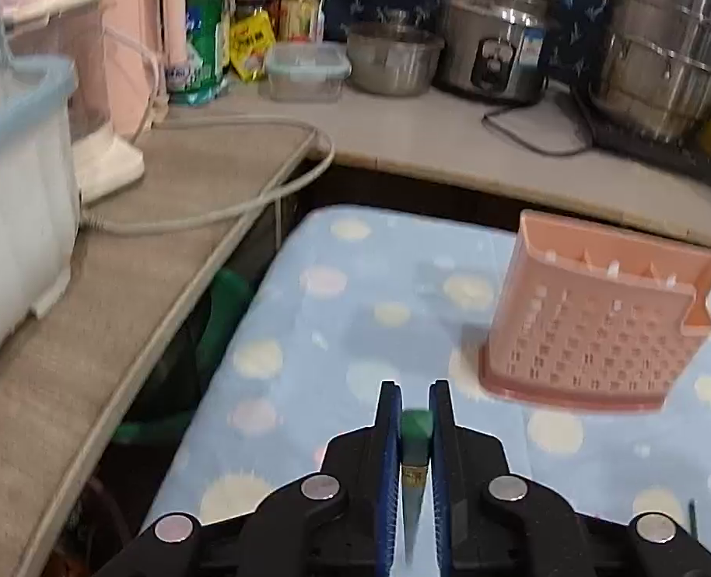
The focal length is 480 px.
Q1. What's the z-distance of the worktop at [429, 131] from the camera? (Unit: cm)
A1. 71.8 cm

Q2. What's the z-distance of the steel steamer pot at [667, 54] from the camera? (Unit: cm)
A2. 59.4 cm

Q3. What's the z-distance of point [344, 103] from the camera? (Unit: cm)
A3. 78.2 cm

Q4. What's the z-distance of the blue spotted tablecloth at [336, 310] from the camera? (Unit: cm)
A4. 45.7 cm

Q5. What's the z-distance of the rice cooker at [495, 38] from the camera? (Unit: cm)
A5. 75.0 cm

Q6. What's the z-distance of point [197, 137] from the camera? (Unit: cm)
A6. 58.8 cm

